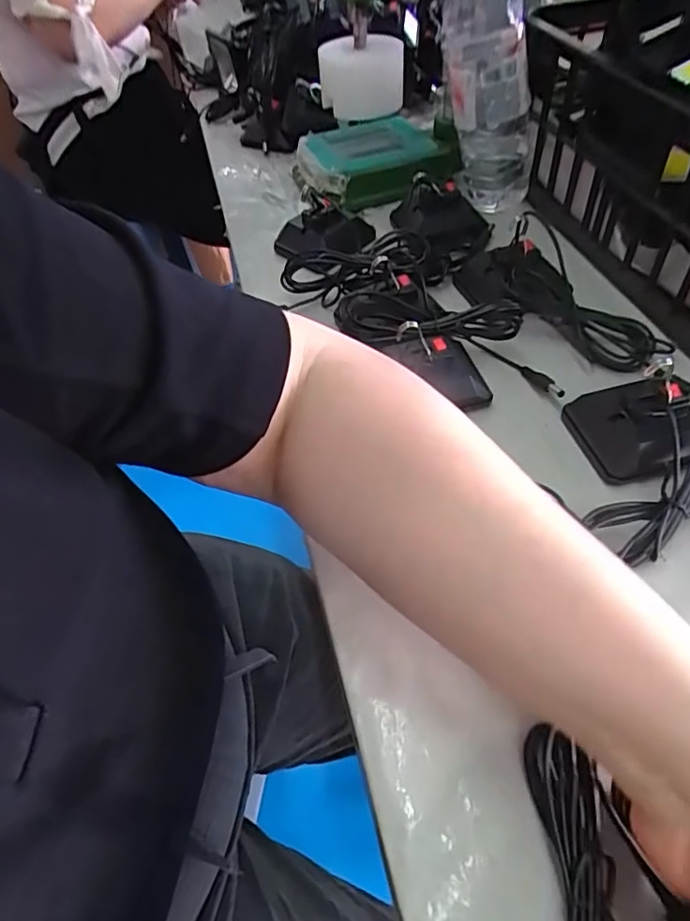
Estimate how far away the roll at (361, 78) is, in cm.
49.2
